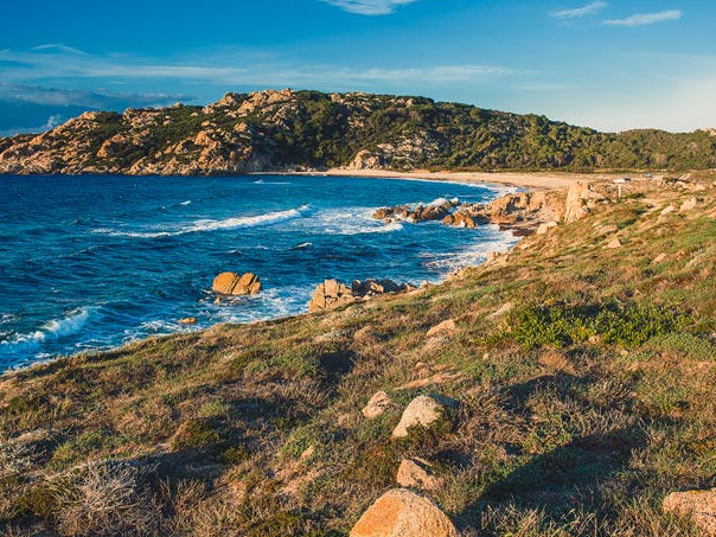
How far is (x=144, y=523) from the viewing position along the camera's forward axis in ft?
19.5

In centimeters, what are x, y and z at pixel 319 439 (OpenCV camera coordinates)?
(-48, 217, 721)

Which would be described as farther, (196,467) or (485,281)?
(485,281)

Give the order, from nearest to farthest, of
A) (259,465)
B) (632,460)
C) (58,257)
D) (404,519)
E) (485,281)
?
(404,519) < (632,460) < (259,465) < (485,281) < (58,257)

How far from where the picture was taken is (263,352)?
42.2 feet

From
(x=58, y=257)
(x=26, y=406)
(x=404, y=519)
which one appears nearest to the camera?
(x=404, y=519)

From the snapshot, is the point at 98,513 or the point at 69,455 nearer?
the point at 98,513

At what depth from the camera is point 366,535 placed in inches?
183

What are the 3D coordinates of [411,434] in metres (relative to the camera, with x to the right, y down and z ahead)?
(0.66, 1.97, 6.68)

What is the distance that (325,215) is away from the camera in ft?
219

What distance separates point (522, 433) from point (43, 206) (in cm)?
7780

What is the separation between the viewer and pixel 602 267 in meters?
16.6

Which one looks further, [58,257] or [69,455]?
[58,257]

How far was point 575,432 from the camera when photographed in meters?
6.44

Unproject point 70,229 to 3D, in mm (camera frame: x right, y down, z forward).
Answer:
(-26795, -3746, 52523)

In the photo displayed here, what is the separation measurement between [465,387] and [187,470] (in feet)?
12.7

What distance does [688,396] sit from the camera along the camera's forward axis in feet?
23.2

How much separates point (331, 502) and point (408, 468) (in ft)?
2.77

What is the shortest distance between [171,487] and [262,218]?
57.1 meters

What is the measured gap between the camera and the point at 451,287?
20858 mm

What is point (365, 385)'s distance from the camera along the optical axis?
965 cm

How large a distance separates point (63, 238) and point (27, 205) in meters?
31.5

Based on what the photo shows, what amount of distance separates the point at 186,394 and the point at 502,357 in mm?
5676
